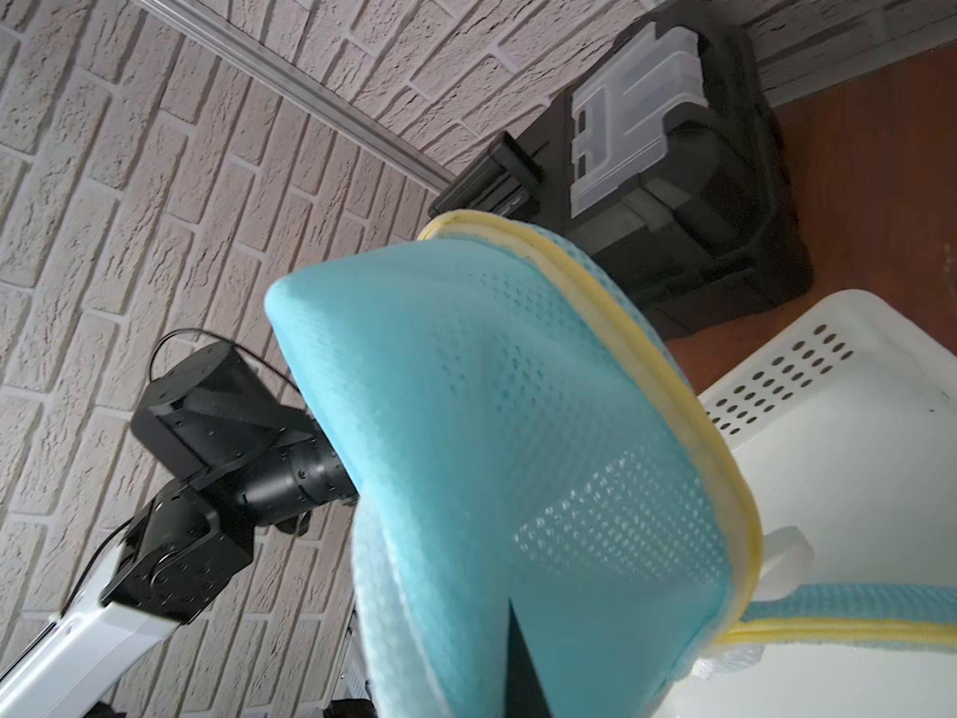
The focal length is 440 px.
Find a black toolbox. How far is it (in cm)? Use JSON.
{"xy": [643, 169], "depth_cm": 29.5}
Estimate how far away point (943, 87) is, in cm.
31.9
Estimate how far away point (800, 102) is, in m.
0.404
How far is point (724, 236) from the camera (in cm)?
29.4
